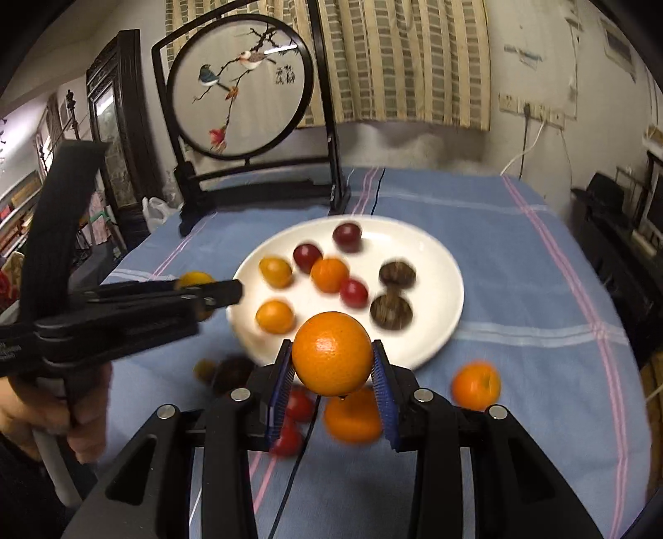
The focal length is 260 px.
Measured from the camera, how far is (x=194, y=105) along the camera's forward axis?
1.145 feet

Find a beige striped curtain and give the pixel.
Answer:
(398, 62)

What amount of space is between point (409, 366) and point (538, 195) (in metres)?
0.551

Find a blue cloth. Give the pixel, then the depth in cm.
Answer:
(518,265), 29.1 cm

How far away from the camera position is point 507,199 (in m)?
0.434

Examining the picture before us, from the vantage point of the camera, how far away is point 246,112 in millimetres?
365

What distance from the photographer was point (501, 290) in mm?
266

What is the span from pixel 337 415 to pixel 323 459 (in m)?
0.045

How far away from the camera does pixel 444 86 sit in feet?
2.012

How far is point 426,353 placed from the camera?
0.188 metres

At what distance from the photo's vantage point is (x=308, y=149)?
1.050 m

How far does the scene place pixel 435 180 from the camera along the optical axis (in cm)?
52.6

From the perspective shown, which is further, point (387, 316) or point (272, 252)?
point (272, 252)

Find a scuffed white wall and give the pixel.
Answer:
[535, 66]

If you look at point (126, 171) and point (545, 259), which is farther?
point (126, 171)

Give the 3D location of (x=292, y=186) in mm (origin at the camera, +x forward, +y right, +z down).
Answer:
(450, -75, -177)

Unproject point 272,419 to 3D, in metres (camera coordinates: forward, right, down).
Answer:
(0.069, -0.019, 0.042)

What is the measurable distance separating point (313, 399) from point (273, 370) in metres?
0.129

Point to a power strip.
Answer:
[533, 109]

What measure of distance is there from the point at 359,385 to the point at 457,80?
100.9 cm

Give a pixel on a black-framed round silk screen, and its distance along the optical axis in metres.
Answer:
(238,89), 0.334 metres

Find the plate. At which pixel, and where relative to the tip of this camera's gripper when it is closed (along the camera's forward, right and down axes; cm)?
(439,265), offset (15.2, 12.4, -5.5)

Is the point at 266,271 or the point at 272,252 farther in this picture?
the point at 272,252
